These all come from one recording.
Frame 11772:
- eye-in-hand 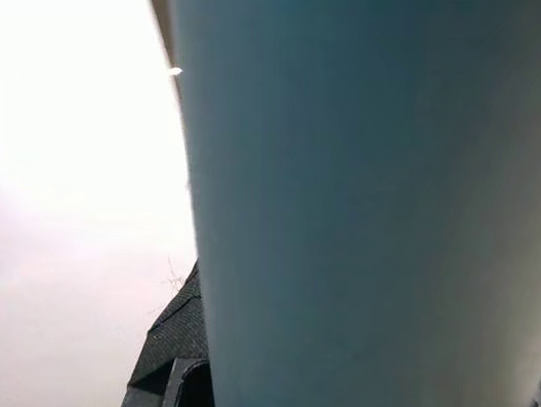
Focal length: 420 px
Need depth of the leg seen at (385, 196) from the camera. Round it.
5 centimeters.

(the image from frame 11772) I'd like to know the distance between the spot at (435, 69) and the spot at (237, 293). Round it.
4 centimeters.

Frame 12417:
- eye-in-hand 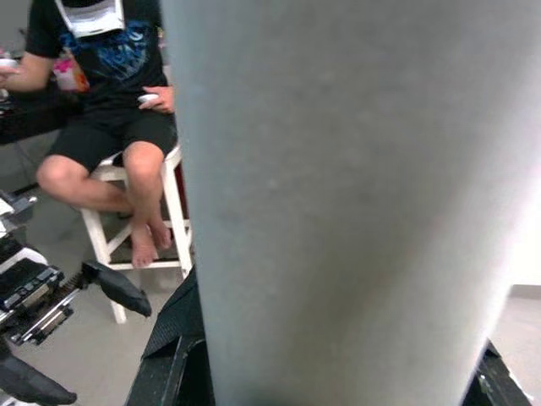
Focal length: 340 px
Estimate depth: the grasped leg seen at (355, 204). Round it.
5 centimeters.

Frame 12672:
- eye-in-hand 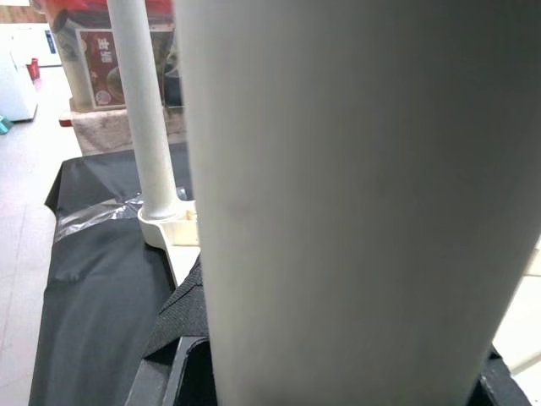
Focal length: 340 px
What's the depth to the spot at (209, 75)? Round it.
6 centimeters.

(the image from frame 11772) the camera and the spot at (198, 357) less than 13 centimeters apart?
Yes.

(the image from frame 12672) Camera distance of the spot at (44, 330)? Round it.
25 centimeters.

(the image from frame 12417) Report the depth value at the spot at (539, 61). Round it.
6 centimeters.

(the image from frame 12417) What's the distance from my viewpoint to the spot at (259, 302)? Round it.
6 centimeters.

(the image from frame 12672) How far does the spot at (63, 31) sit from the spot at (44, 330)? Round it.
79 centimeters.

